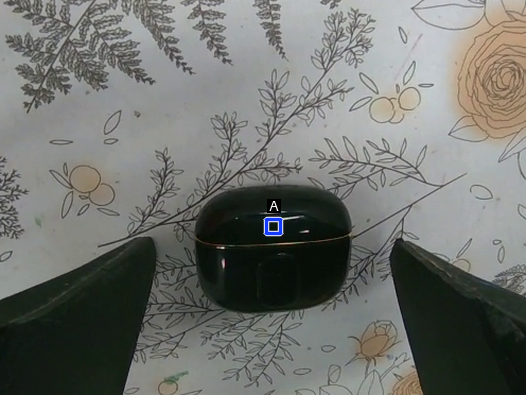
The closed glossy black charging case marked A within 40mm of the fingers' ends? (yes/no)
yes
